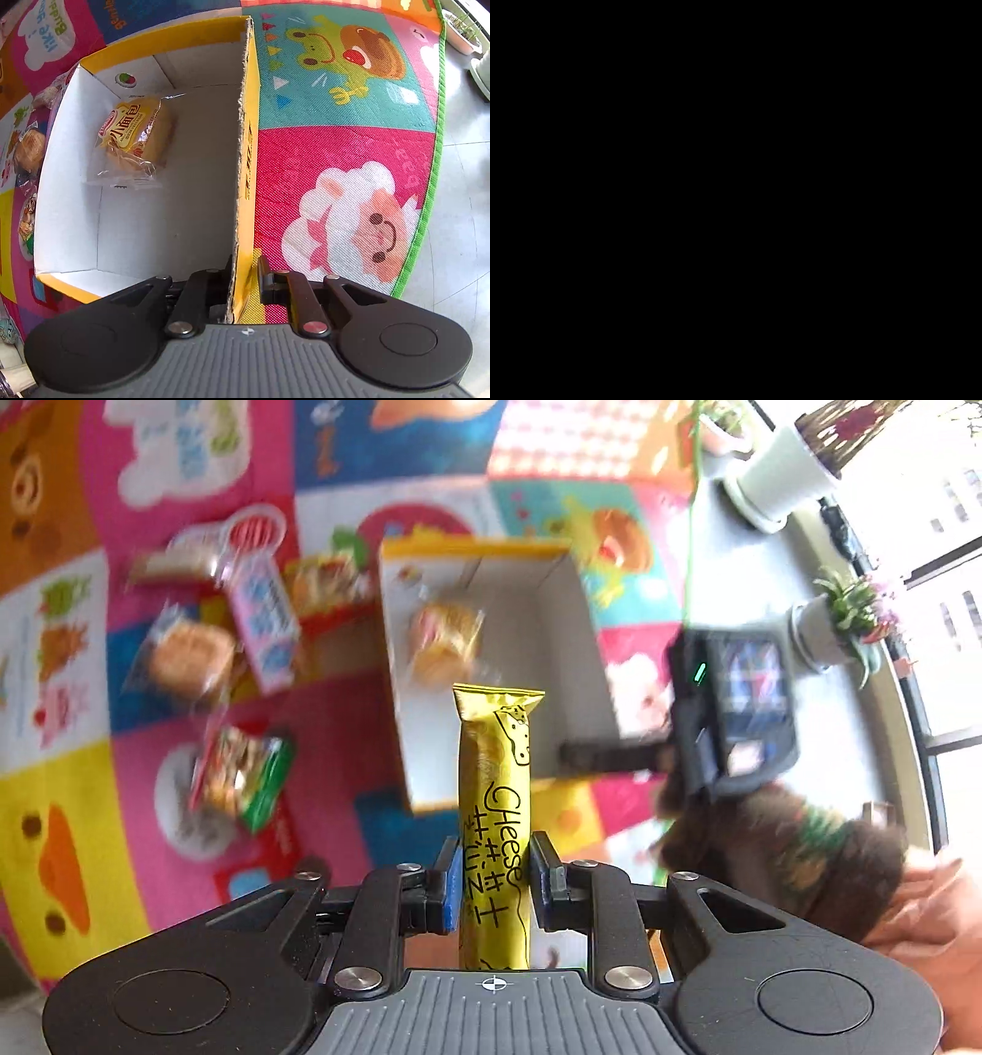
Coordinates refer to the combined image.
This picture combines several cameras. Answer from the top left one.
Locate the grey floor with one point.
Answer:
(459, 214)

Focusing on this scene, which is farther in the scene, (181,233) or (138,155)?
(181,233)

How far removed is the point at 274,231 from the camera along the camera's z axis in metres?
0.17

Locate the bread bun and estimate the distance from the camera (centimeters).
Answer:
(138, 132), 15.4 centimeters

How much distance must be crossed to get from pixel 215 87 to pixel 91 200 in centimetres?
14.5

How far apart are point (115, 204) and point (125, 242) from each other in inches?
1.49

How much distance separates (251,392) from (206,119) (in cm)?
19.0

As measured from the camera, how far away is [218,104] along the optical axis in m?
0.18

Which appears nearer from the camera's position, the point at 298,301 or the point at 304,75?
the point at 298,301

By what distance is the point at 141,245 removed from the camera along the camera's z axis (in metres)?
0.18

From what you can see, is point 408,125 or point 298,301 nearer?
point 298,301

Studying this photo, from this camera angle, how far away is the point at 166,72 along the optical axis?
15.0 cm

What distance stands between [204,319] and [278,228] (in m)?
0.12

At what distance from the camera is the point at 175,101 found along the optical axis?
0.584 feet

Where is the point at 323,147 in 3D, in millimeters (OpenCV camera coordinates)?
(63, -48, 173)

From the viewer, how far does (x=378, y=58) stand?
0.18m

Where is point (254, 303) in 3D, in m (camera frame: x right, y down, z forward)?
(0.005, 0.077, 0.165)

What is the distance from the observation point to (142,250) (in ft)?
0.58

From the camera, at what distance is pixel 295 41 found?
192 mm
